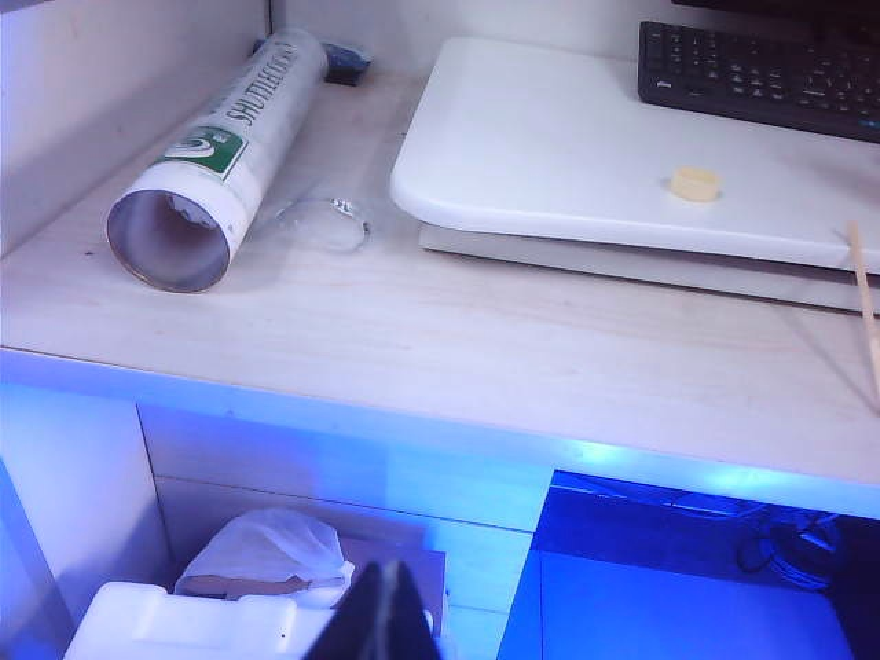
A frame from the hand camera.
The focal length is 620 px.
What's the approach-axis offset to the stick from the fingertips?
328 mm forward.
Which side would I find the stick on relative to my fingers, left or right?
The answer is right.
